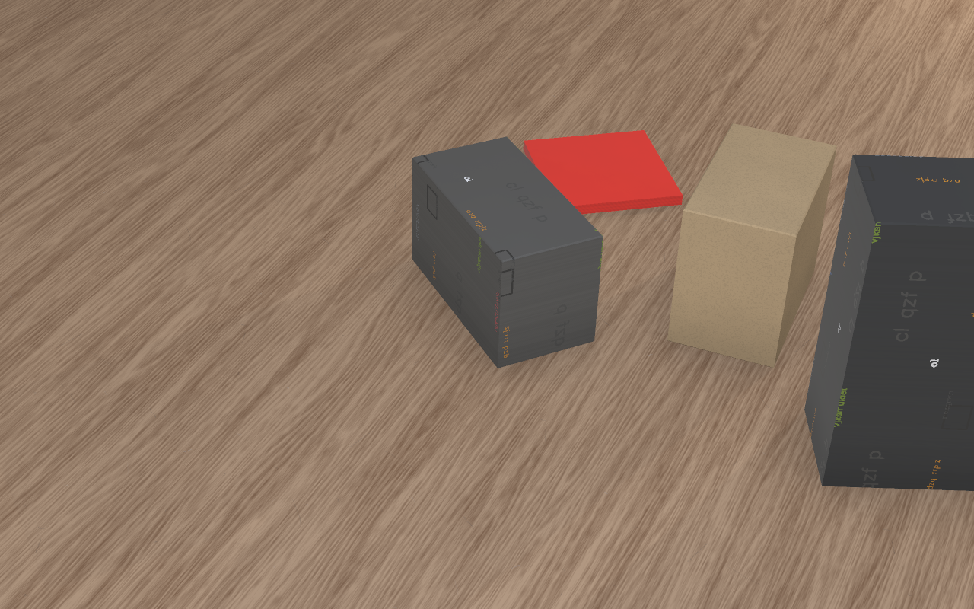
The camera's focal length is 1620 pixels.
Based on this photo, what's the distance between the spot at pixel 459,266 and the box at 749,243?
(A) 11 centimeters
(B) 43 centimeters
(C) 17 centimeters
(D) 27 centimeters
(C) 17 centimeters

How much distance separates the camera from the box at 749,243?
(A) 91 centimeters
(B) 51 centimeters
(A) 91 centimeters

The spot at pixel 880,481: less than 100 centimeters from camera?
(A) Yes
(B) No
(A) Yes

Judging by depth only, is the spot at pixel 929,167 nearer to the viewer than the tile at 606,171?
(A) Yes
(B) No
(A) Yes

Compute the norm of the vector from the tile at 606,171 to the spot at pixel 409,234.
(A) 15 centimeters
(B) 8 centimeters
(A) 15 centimeters

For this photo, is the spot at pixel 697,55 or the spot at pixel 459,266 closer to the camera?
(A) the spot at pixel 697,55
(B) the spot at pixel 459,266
(B) the spot at pixel 459,266

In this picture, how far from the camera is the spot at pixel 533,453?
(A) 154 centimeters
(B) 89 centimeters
(B) 89 centimeters

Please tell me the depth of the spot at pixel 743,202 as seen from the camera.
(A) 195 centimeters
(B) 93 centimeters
(B) 93 centimeters

